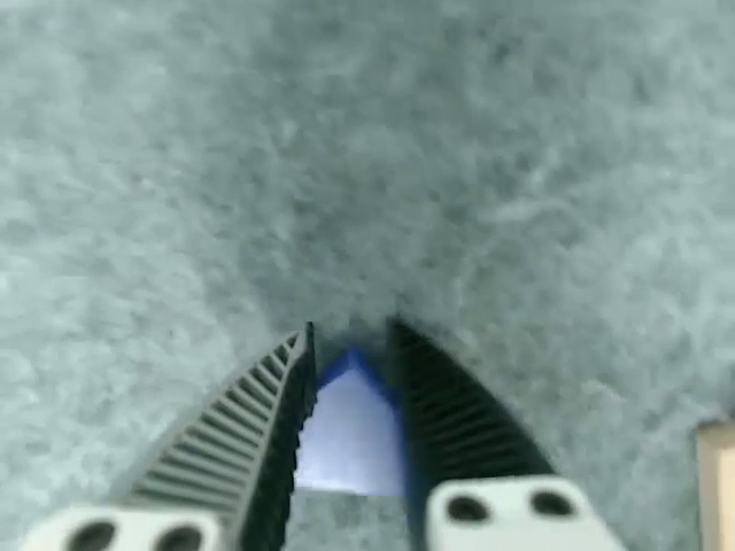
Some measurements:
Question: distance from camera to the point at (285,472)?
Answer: roughly 0.099 meters

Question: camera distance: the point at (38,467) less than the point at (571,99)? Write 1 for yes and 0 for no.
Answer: 0

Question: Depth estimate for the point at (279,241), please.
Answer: roughly 0.112 meters

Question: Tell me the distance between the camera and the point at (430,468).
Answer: roughly 0.084 meters

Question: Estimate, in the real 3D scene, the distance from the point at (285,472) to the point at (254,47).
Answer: roughly 0.081 meters

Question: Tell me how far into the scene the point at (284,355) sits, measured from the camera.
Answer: roughly 0.115 meters

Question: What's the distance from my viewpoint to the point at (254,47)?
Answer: roughly 0.098 meters

